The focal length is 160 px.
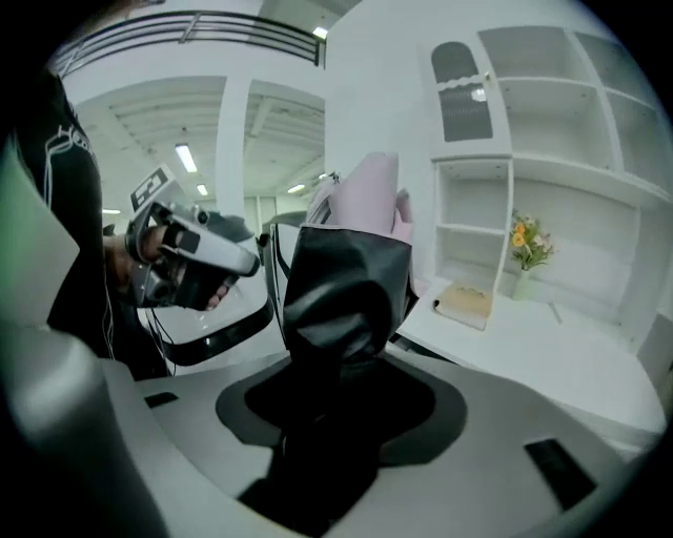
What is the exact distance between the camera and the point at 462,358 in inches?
10.45

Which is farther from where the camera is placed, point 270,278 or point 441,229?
point 270,278

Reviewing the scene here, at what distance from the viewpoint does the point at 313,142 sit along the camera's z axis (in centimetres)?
264.3

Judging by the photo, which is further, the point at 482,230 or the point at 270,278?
the point at 270,278

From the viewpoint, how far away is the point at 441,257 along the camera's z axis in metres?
0.71

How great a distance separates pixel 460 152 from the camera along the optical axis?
422 millimetres

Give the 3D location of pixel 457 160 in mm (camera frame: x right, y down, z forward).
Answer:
(455, -418, 448)

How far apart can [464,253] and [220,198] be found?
1.69 meters

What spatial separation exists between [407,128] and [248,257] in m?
1.20

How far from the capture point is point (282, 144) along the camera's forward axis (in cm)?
256.3

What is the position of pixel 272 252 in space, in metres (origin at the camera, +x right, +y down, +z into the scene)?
(-0.399, -0.102, 0.916)

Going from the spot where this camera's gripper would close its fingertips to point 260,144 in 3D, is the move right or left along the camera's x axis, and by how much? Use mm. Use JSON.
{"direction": "left", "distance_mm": 1497}

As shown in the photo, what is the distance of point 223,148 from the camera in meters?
0.91

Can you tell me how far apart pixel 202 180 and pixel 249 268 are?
14.885 feet

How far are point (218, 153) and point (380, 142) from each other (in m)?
1.25

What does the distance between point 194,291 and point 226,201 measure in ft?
4.21

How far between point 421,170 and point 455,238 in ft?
1.46

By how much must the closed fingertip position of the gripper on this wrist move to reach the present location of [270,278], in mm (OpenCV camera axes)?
(-427, 8, 858)

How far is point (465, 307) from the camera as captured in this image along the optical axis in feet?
1.24

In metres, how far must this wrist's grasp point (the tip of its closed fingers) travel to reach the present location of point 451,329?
0.42

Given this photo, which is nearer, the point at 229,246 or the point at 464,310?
the point at 229,246

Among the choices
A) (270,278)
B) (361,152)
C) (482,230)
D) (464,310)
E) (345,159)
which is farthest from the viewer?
(345,159)

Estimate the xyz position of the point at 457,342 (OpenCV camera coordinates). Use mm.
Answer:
(292, 178, 314)

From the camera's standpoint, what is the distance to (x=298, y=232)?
774mm

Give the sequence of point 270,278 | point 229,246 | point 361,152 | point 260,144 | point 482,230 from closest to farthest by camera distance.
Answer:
point 229,246
point 482,230
point 270,278
point 361,152
point 260,144

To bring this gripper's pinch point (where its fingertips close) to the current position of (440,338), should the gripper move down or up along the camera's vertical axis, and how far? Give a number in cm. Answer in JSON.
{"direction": "down", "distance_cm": 12.0}

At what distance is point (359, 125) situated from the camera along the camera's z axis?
103.2cm
